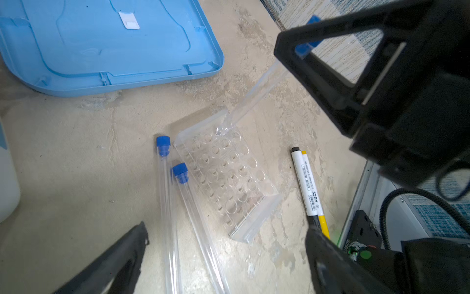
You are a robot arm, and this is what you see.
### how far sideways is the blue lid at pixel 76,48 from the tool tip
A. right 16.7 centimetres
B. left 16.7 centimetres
B

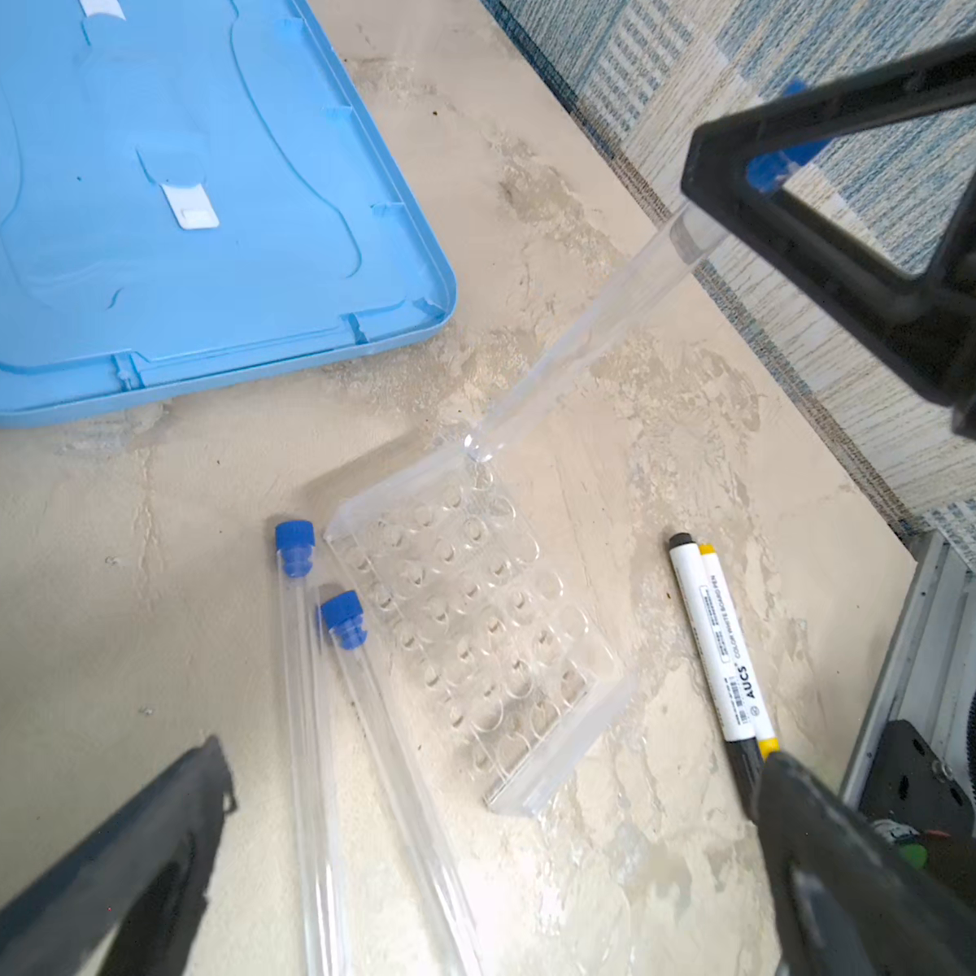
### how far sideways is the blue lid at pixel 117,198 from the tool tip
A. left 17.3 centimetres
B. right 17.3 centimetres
A

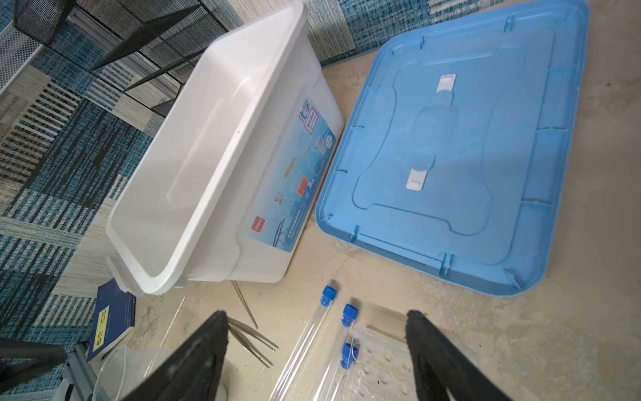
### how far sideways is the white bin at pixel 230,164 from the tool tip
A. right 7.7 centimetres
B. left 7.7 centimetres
B

